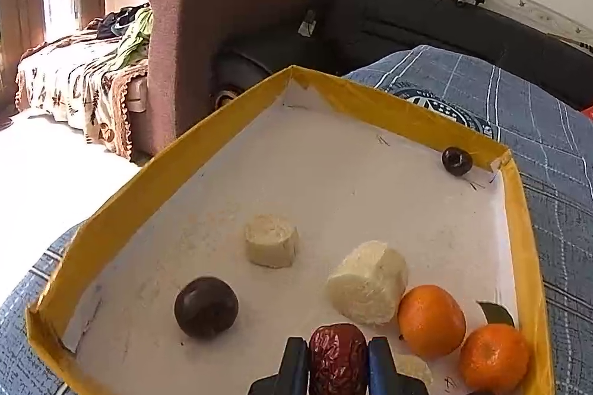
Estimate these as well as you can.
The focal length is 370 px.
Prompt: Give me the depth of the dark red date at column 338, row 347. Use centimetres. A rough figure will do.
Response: Looks like 11 centimetres.

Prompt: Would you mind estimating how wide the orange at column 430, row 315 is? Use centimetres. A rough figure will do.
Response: It's about 3 centimetres across.

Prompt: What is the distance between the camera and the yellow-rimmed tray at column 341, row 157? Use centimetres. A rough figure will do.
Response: Approximately 29 centimetres.

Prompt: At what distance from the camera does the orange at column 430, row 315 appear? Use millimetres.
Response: Roughly 168 millimetres from the viewpoint.

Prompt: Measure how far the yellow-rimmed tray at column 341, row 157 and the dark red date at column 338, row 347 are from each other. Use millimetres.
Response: I'd say 214 millimetres.

